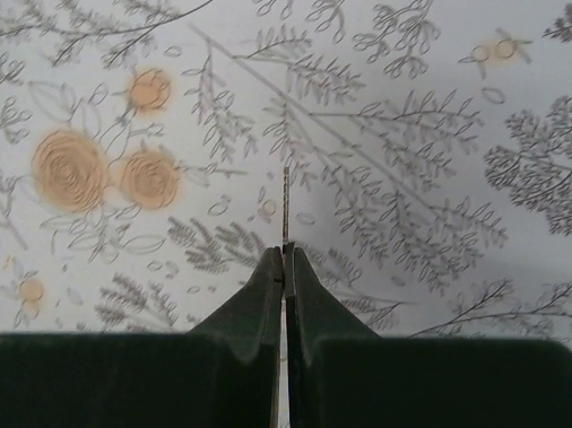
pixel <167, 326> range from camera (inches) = 8.4
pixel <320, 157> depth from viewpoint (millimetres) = 186
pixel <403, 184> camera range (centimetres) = 18.2
